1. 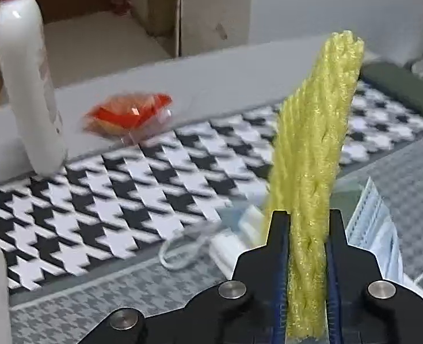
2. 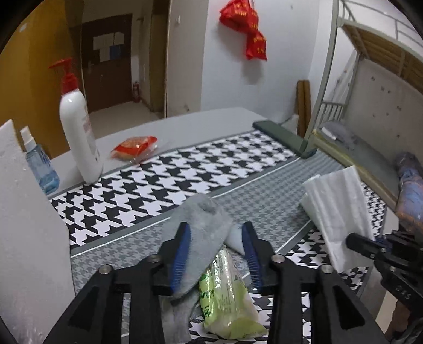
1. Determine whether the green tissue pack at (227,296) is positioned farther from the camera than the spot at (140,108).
Nope
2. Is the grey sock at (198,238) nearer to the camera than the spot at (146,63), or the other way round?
The grey sock at (198,238)
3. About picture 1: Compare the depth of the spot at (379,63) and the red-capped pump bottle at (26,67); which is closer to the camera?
The red-capped pump bottle at (26,67)
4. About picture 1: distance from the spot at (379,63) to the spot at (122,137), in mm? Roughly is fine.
Approx. 350 mm
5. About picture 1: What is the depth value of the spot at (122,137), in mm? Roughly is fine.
Approx. 328 mm
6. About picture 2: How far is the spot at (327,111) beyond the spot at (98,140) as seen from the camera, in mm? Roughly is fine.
Approx. 894 mm
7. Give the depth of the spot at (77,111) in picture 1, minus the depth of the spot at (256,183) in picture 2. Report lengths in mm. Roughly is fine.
124 mm
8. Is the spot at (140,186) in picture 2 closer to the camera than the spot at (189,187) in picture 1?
Yep
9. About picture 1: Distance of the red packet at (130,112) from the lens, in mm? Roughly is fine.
Approx. 324 mm
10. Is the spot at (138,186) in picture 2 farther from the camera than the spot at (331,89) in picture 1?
Yep
